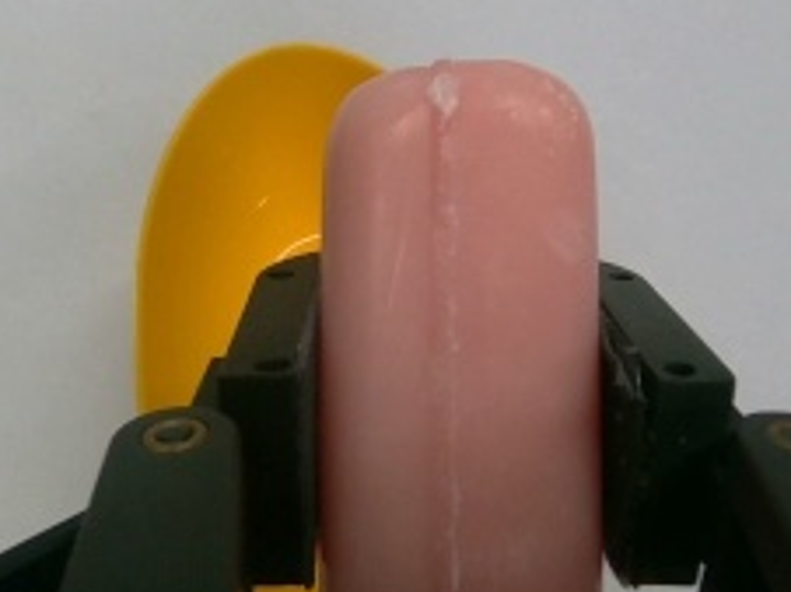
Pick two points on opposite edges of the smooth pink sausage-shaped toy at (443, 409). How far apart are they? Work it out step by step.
True size ≈ 2.7 cm
Opposite edges: (323, 411), (596, 408)
Size in the image = sqrt((596 - 323)^2 + (411 - 408)^2) = 273 px
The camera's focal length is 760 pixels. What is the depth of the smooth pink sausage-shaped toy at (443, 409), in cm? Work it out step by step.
Depth = focal length * true size / size in the image = 760 * 2.7 / 273 = 7.5 cm
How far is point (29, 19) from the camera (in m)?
0.206
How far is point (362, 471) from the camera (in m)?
0.073
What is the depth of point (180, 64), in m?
0.205
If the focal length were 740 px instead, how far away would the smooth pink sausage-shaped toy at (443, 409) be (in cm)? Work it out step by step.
Depth = focal length * true size / size in the image = 740 * 2.7 / 273 = 7.3 cm
